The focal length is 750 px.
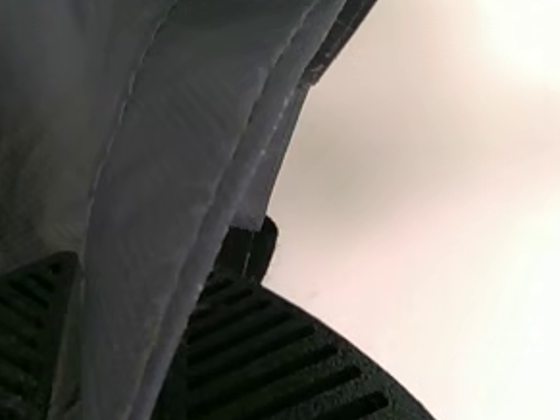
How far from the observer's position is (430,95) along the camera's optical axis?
0.449 m

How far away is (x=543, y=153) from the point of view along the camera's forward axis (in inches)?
18.90

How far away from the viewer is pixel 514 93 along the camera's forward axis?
48.3 centimetres

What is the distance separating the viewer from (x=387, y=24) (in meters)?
0.448

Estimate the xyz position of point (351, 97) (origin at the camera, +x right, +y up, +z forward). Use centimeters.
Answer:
(3.8, 6.2, 42.0)

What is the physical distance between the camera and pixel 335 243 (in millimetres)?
390

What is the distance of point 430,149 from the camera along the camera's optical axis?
0.438 m

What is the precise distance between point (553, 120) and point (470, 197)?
0.094 metres

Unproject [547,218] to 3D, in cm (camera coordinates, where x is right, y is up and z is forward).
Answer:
(15.5, -0.5, 46.6)

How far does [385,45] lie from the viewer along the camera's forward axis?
0.443 meters

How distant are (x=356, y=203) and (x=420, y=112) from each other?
0.076 m

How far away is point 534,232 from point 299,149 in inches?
6.16

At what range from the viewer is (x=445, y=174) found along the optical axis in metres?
0.437

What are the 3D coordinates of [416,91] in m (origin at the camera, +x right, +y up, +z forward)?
(0.077, 0.068, 0.444)

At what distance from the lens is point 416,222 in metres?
0.418
